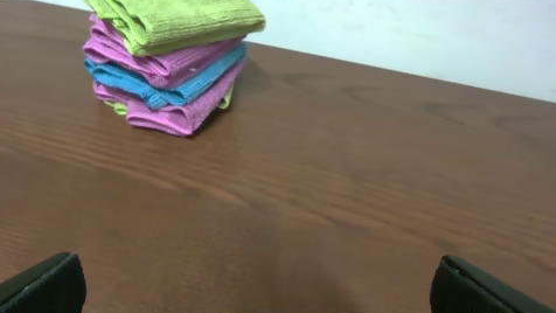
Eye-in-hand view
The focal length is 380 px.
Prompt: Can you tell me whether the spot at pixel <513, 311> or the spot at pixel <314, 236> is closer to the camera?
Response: The spot at pixel <513, 311> is the nearer one.

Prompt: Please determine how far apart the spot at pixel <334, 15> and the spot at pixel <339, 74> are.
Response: Roughly 0.105 m.

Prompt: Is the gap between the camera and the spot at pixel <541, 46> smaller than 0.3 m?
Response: No

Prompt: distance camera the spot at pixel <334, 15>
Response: Roughly 0.597 m.

